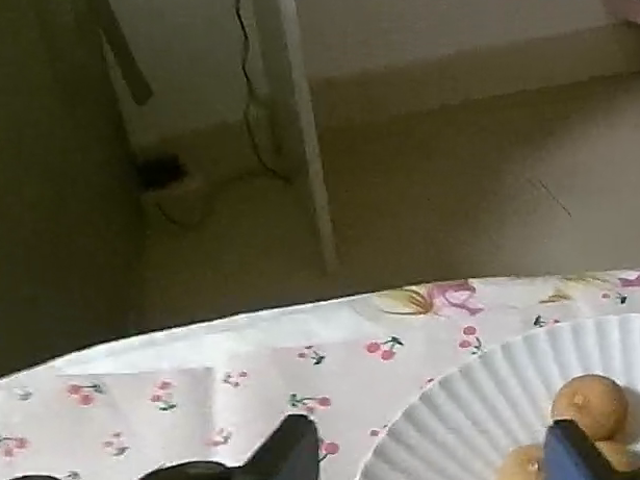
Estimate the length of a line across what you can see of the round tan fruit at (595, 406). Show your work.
Actual size ~ 2.7 cm
Edge pixels: (560, 387), (625, 422)
Size in pixels = sqrt((625 - 560)**2 + (422 - 387)**2) = 74 px
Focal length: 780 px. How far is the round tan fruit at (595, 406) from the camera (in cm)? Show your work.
Depth = focal length * actual size / size in pixels = 780 * 2.7 / 74 = 28.5 cm
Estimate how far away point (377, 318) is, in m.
0.38
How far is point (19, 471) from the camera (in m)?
0.31
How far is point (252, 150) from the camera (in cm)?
118.7
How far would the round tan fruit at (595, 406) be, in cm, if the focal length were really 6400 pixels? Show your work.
Depth = focal length * actual size / size in pixels = 6400 * 2.7 / 74 = 233.5 cm
